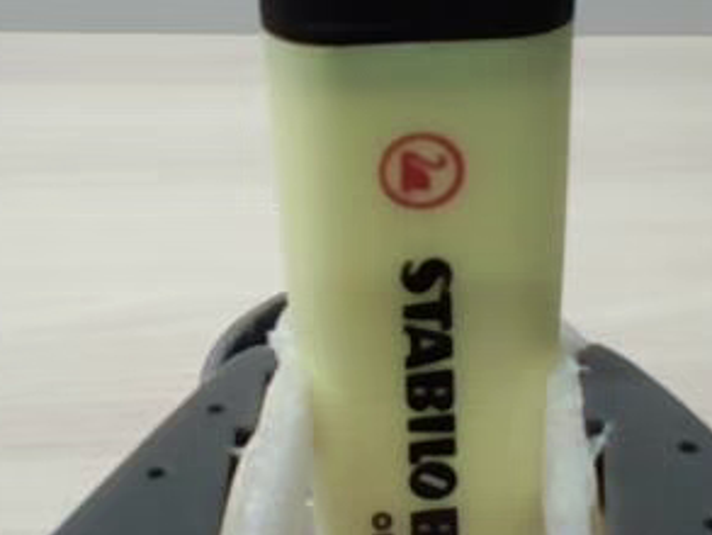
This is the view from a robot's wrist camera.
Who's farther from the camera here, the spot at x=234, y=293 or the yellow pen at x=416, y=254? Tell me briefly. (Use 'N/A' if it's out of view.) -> Looks like the spot at x=234, y=293.
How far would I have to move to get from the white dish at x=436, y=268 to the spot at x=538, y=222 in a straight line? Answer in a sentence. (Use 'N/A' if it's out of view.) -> N/A
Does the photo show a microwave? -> No.
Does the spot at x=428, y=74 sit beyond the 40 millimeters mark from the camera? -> Yes.
